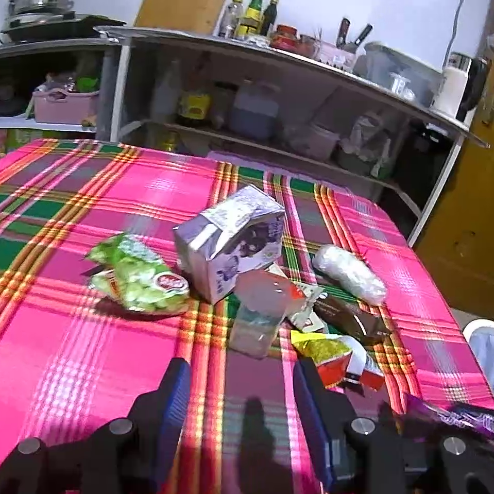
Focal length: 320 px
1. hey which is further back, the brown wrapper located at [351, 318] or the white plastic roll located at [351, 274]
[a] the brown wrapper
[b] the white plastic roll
b
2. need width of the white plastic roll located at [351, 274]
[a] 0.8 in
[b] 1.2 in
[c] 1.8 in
b
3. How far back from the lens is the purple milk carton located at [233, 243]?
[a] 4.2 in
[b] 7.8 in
b
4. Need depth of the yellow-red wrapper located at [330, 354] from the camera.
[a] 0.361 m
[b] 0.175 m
b
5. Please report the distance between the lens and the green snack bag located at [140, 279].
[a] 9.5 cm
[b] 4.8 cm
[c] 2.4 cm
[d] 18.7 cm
d
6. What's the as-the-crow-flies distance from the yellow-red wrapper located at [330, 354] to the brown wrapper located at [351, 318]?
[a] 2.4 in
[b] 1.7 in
a
